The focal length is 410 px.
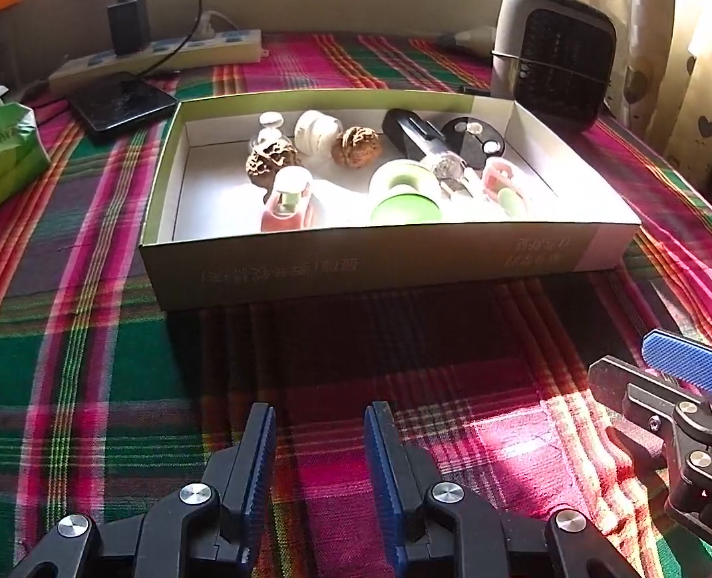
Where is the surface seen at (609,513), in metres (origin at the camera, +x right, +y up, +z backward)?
(0.098, -0.082, -0.116)

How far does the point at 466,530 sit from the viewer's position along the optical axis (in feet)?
0.216

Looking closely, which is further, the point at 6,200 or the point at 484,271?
the point at 6,200

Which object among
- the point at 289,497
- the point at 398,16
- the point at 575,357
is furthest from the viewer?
the point at 398,16

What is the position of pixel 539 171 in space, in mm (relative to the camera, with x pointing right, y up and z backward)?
(132, 84, -264)

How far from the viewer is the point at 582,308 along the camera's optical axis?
18.6cm

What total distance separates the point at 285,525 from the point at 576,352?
0.142 metres

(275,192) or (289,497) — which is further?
(275,192)

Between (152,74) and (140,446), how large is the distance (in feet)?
1.351

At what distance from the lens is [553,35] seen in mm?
276

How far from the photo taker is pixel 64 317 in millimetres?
150

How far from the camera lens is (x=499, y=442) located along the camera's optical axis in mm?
135

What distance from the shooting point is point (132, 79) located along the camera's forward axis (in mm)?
332

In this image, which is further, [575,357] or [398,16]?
[398,16]

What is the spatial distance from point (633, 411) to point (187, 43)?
1.652 feet

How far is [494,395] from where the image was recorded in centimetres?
14.8

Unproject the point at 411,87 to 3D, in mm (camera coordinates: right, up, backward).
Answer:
(58, 198, -366)

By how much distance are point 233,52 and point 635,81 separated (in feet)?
1.678

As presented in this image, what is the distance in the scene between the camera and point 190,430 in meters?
0.126

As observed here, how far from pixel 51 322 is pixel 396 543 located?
0.556 ft

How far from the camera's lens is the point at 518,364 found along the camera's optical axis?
0.523ft

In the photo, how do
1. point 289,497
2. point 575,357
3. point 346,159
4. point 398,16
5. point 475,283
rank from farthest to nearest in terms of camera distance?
point 398,16
point 346,159
point 475,283
point 575,357
point 289,497

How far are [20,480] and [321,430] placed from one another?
0.116 metres
